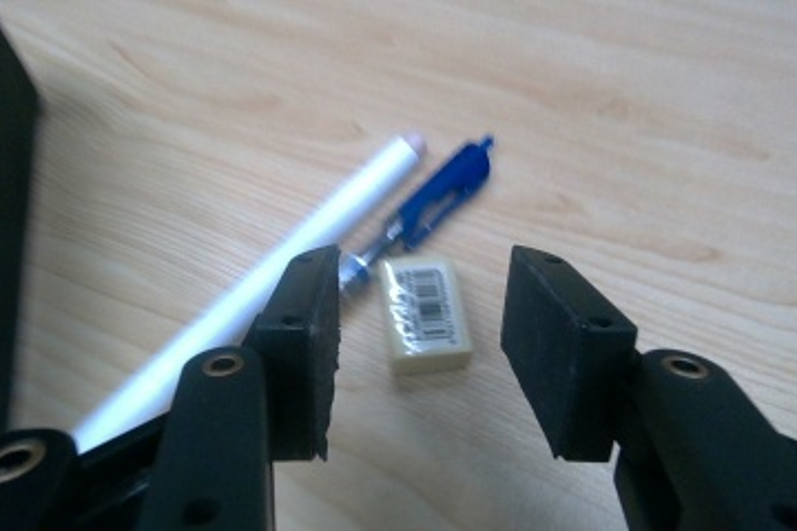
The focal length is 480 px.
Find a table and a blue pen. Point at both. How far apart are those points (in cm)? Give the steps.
Table: pixel (682, 133), depth ≈ 19.2 cm
Blue pen: pixel (428, 209), depth ≈ 16.2 cm
Difference in the image plane ≈ 11.1 cm
Depth difference = 19.2 − 16.2 = 3.0 cm
Distance = √(difference in the image plane² + depth difference²) = √(11.1² + 3.0²) = 11.5 cm
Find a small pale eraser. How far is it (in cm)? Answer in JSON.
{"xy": [423, 313], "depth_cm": 13.5}
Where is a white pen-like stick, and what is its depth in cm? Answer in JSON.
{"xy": [249, 295], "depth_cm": 14.2}
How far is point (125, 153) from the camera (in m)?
0.190
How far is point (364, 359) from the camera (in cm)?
14.1
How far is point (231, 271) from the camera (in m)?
0.159
